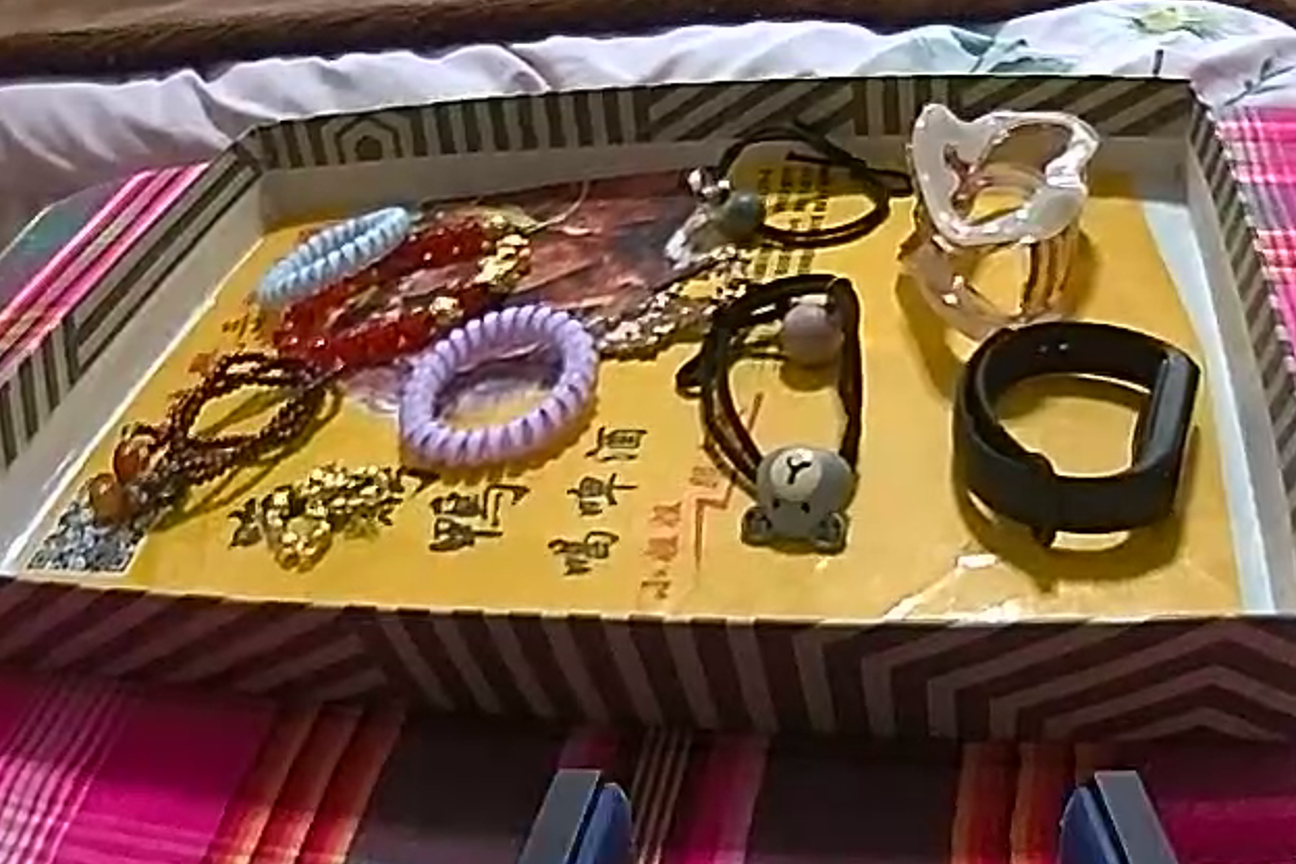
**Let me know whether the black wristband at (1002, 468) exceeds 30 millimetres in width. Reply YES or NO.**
YES

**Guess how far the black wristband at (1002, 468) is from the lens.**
264 millimetres

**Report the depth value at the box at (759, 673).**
221 millimetres

